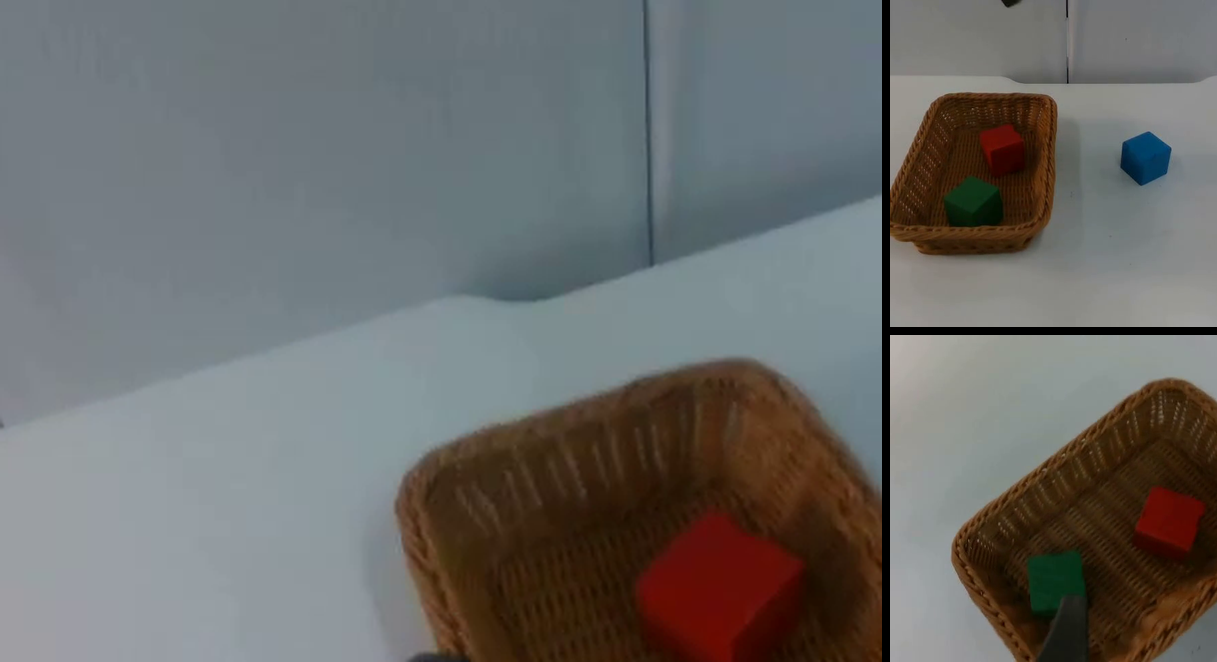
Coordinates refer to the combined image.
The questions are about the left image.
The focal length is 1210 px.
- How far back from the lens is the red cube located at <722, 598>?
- ~483 mm
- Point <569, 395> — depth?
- ~660 mm
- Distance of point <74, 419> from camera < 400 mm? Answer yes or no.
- No
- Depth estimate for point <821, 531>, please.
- ~528 mm
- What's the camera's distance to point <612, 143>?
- ~697 mm
